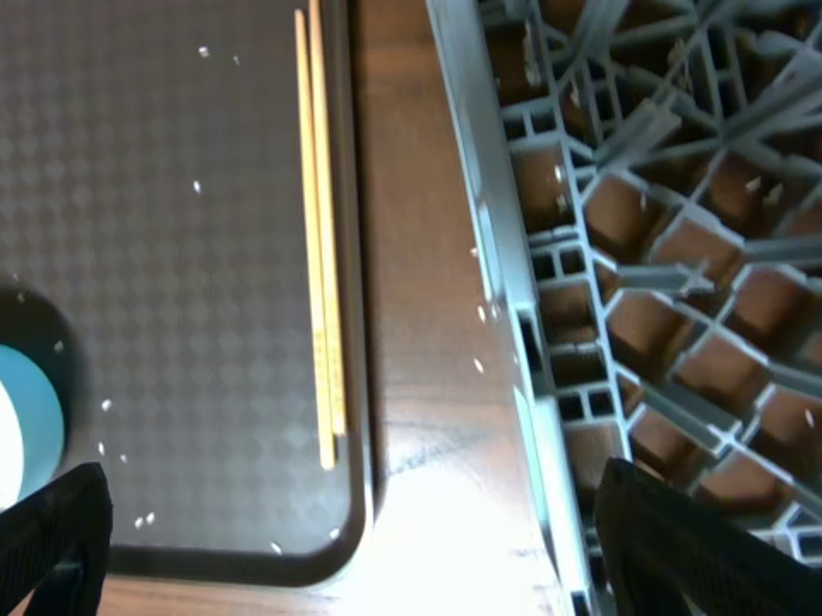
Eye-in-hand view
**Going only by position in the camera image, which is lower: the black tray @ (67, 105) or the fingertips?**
The fingertips are lower in the camera image.

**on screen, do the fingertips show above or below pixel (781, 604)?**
In the image, the fingertips are above pixel (781, 604).

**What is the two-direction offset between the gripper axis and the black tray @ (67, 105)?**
You'd move 17.2 centimetres to the left and 4.3 centimetres up.

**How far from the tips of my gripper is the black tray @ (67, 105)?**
Around 32.3 centimetres, I'd say.

